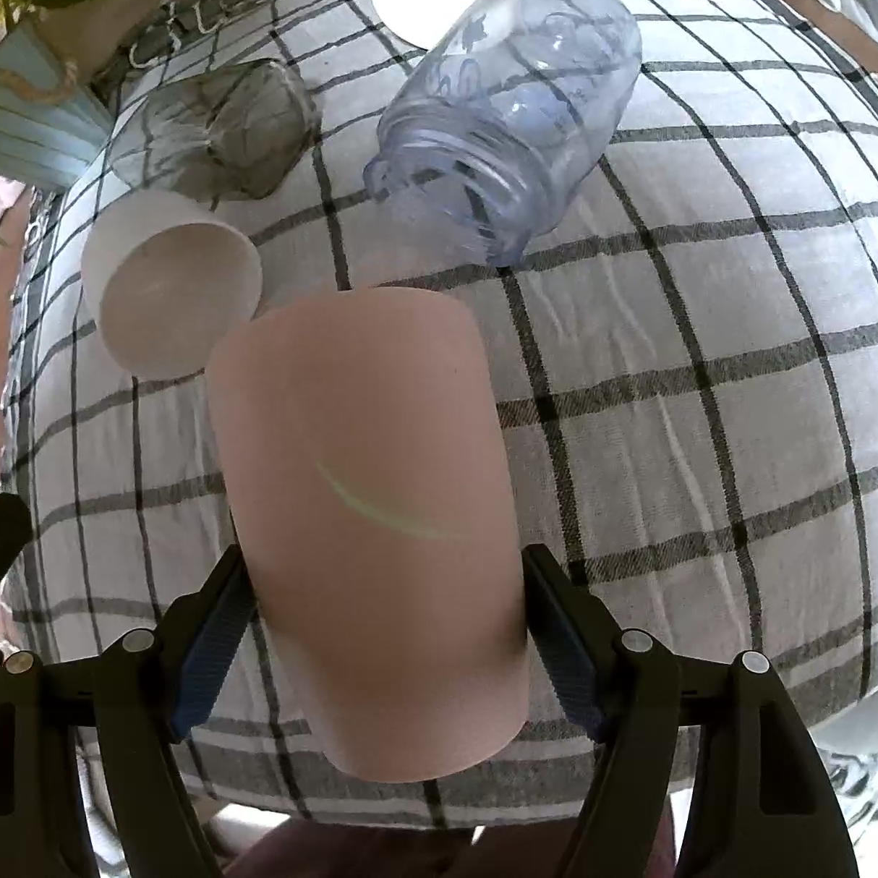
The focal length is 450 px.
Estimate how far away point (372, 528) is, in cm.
8.1
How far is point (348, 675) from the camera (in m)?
0.08
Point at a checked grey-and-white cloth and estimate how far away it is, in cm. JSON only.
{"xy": [722, 357], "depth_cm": 11.5}
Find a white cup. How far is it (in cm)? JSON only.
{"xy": [171, 278], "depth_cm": 14.2}
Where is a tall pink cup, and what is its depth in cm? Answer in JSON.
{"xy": [352, 409], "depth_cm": 8.2}
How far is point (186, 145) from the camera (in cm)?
14.3
